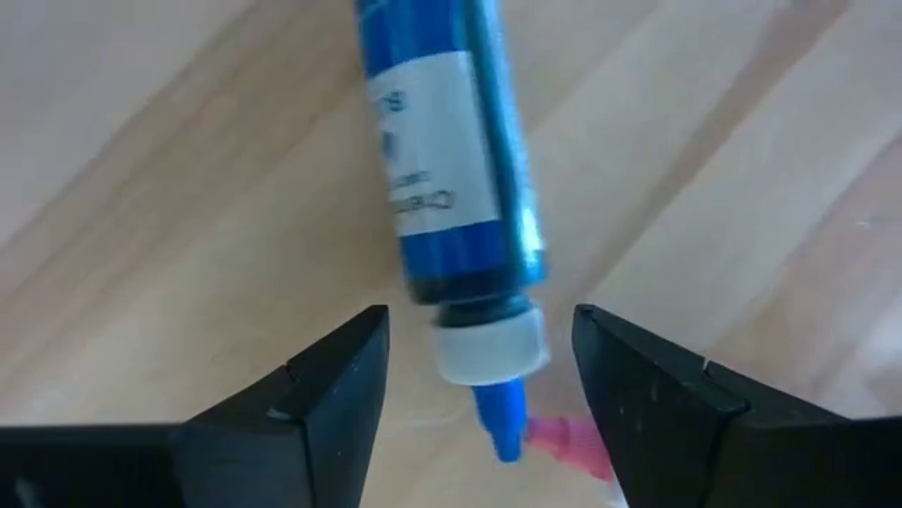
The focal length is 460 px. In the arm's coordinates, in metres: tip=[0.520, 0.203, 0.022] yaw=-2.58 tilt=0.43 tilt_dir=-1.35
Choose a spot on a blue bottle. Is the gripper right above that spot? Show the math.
Blue bottle: pixel (448, 168)
Going straight down, the gripper lands at: (494, 332)
Offset right in the image: about -0.013 m
Offset up in the image: about 0.036 m
Image right, in the arm's axes = (cos(yaw), sin(yaw)) = (cos(-2.58), sin(-2.58)) = (-0.846, -0.533)
Image up, in the arm's axes = (-sin(yaw), cos(yaw)) = (0.533, -0.846)
Move = offset right * image right + offset up * image up = -0.013 * (-0.846, -0.533) + 0.036 * (0.533, -0.846) = (0.030, -0.024) m
Goal = tip + move = (0.520, 0.203) + (0.030, -0.024) = (0.550, 0.179) m
Length of the move = sqrt(0.030^2 + (-0.024)^2) = 0.038 m
Lined up (within 0.02 m)? 0.038 >= 0.02, so no
